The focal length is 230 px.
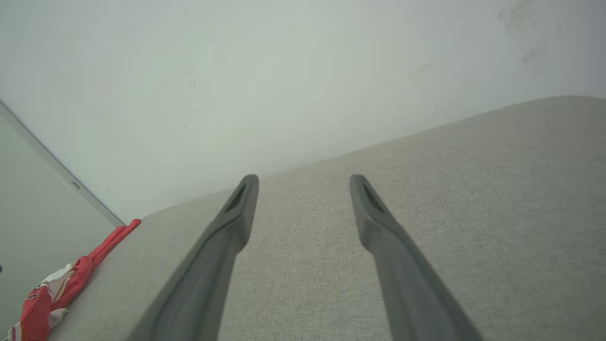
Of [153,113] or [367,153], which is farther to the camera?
[153,113]

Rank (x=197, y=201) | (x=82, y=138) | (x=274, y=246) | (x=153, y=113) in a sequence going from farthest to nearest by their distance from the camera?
(x=82, y=138)
(x=153, y=113)
(x=197, y=201)
(x=274, y=246)

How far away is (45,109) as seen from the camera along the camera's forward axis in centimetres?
74.2

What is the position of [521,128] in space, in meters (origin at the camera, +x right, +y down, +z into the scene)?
(0.319, -0.057, 0.324)

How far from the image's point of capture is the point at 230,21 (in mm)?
527

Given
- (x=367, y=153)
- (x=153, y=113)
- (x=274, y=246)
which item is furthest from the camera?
(x=153, y=113)

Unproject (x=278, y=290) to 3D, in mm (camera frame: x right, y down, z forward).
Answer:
(-25, 138, 258)

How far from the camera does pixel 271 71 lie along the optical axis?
57.0 centimetres

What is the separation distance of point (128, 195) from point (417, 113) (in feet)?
3.421

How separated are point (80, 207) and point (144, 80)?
2.119ft

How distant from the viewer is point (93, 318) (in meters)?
0.355

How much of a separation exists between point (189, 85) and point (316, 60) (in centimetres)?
34.6

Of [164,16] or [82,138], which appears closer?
[164,16]

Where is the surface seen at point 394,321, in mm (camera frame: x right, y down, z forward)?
(26, 43, 62)

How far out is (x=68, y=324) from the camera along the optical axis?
37.4 centimetres

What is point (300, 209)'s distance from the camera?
0.363 meters

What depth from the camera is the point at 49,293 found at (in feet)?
1.295

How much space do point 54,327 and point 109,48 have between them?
0.652m

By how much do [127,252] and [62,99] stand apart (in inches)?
23.46

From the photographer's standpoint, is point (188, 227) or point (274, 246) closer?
point (274, 246)

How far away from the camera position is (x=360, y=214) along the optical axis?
87 mm

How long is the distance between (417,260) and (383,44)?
549 mm

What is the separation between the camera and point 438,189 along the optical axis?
0.936 feet
